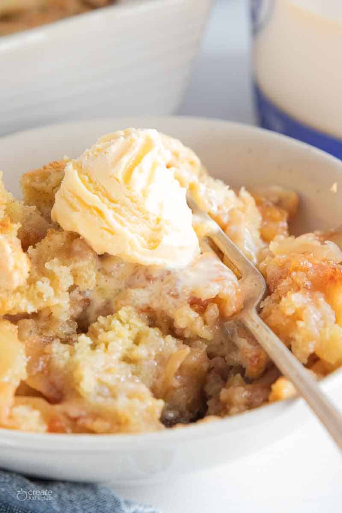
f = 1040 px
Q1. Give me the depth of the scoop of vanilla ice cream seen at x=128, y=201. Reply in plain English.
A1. Depth: 35.5 cm.

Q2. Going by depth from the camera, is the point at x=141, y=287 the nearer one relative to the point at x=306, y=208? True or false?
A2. True.

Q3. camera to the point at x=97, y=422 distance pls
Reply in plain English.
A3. It's about 31.9 cm away.

